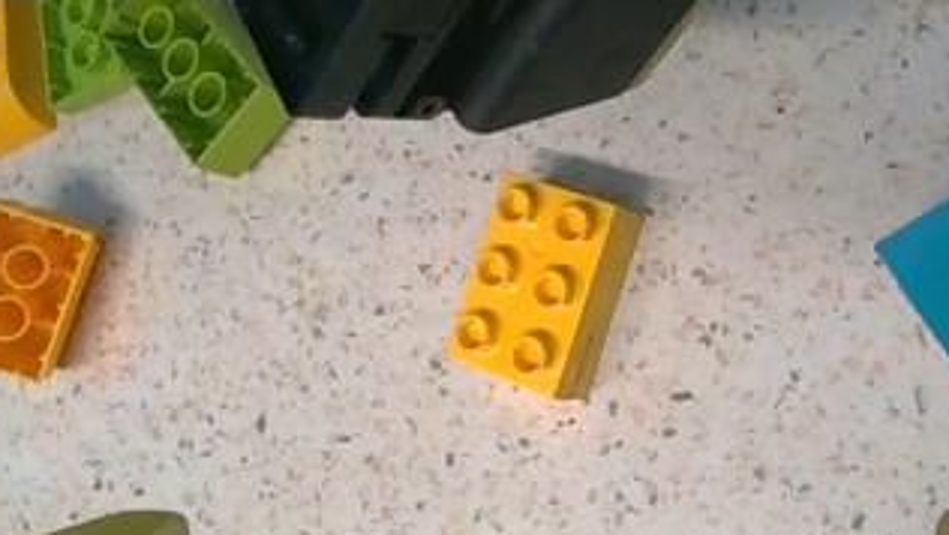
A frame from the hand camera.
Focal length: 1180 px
Query: In a horizontally mirrored copy of this shot, the lime-green studded plastic brick @ (181, 37) sits on which side of the six-stud yellow brick @ (548, 278), right or left?
Result: right
Query: To pass between the lime-green studded plastic brick @ (181, 37) and the six-stud yellow brick @ (548, 278) without going around either, which side of the lime-green studded plastic brick @ (181, 37) should the fingers skim past, right or left?
Result: right
